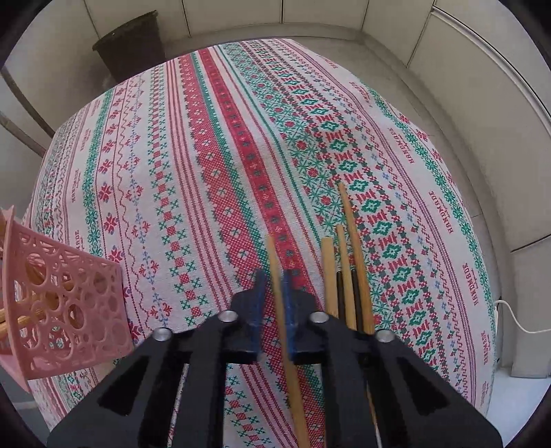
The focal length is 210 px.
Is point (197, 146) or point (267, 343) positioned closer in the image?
point (267, 343)

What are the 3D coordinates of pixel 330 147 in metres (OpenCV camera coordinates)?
(0.042, -0.060, 0.154)

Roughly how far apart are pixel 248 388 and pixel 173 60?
365mm

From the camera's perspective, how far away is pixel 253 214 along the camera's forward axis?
0.454 feet

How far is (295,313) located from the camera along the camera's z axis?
0.273 feet

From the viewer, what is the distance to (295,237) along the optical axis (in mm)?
135

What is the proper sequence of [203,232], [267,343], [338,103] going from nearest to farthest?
1. [267,343]
2. [203,232]
3. [338,103]

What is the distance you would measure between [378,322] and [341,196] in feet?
0.30

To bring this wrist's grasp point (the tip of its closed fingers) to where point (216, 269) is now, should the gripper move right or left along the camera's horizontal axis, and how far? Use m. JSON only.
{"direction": "left", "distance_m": 0.037}

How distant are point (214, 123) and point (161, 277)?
12.5 centimetres

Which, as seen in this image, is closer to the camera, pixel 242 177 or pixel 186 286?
pixel 186 286

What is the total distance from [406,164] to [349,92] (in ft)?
0.31

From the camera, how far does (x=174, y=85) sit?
0.18m

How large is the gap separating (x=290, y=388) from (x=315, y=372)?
0.02m

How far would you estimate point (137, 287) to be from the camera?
122mm

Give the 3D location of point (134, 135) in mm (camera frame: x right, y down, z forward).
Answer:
(-133, -84, 156)

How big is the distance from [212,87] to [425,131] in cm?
68.5

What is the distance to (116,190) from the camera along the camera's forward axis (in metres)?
0.14

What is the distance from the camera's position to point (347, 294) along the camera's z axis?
0.12 meters

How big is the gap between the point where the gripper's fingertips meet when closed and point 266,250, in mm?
20

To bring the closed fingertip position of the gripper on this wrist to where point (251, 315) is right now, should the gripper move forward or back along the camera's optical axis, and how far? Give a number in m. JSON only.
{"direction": "back", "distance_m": 0.049}

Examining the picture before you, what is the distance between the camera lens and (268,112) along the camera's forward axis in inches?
6.28

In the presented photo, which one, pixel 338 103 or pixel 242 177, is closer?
pixel 242 177

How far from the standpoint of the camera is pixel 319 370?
10.7 cm

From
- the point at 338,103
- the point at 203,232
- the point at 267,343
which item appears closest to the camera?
the point at 267,343

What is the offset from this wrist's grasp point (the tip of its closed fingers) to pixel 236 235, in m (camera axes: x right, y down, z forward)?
(-0.025, -0.028, 0.003)

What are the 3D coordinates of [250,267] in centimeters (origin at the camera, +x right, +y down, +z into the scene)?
(-1.6, 2.6, 12.8)
